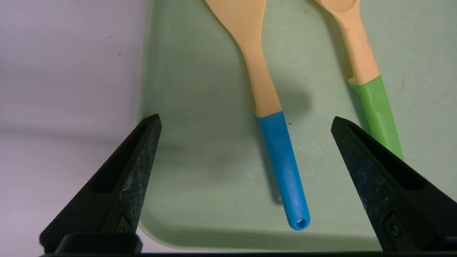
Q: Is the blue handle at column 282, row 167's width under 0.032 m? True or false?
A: true
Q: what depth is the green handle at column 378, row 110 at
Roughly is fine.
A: 14 cm
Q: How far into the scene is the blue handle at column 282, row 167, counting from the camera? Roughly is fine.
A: 13 cm
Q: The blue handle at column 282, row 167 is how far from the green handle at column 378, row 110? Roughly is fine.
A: 7 cm
